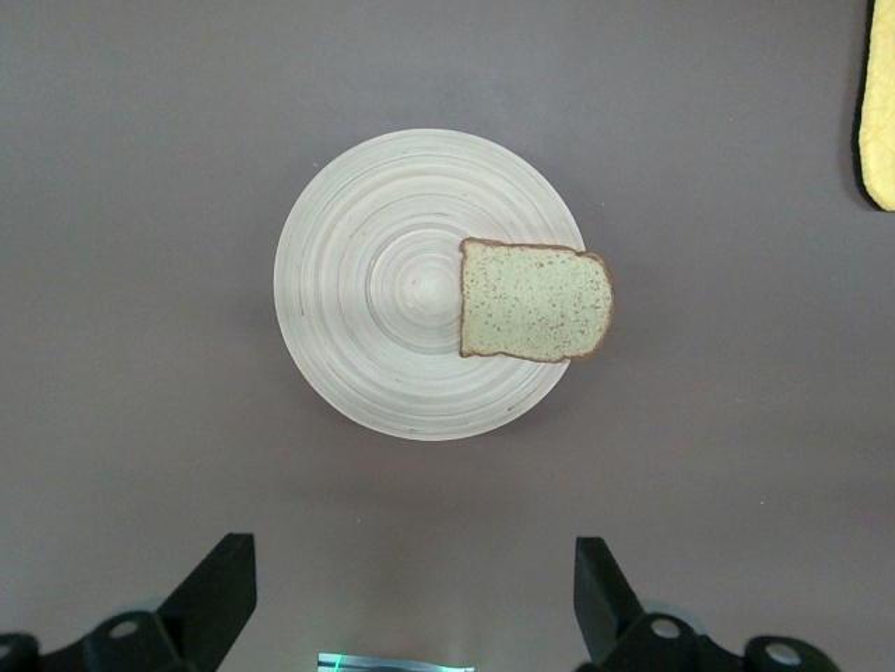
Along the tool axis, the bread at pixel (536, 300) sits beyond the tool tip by thirty-five centimetres.
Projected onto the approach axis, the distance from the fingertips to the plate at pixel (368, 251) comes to thirty-eight centimetres.
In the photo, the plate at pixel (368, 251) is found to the left of the gripper.
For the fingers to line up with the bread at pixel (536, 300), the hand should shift nine centimetres to the right.
